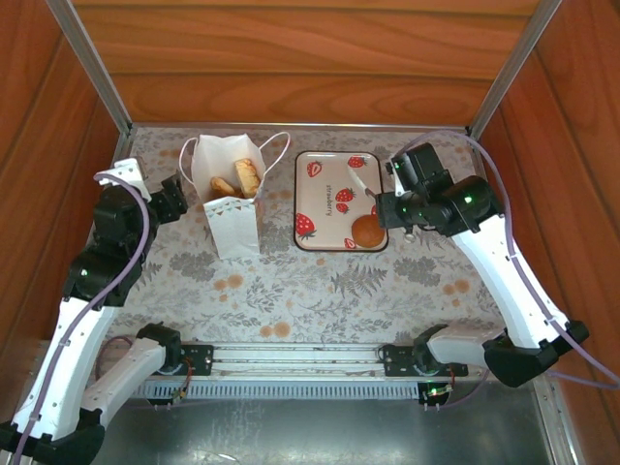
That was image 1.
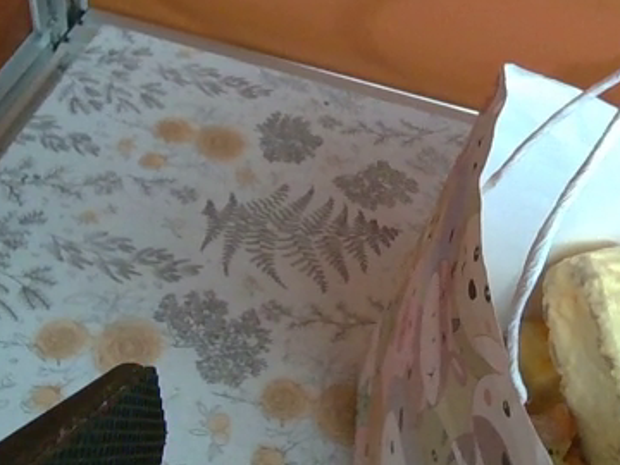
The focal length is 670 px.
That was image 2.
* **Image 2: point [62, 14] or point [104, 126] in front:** point [104, 126]
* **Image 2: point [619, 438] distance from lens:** 0.30 metres
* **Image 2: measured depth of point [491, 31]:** 0.62 metres
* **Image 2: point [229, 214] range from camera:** 0.54 metres
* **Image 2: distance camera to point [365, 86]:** 0.66 metres
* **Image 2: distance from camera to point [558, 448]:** 0.32 metres
